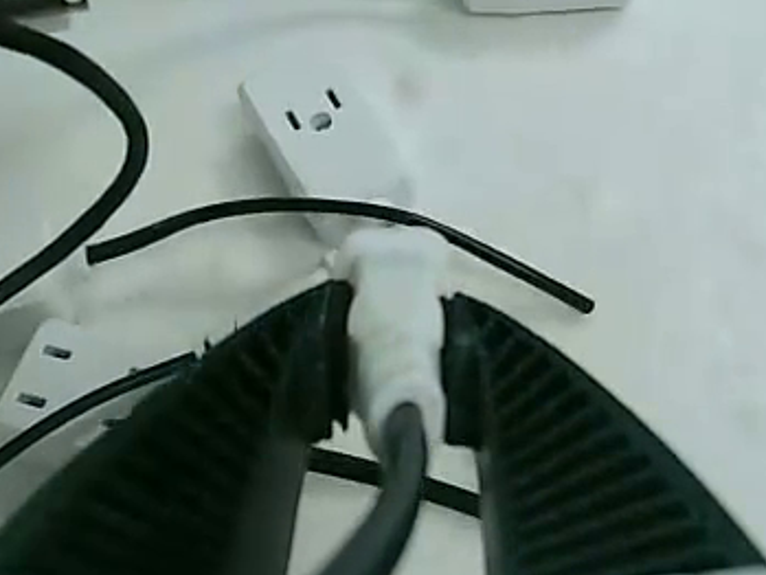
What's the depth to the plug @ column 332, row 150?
25.1 cm.
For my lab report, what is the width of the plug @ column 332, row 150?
2.9 cm.
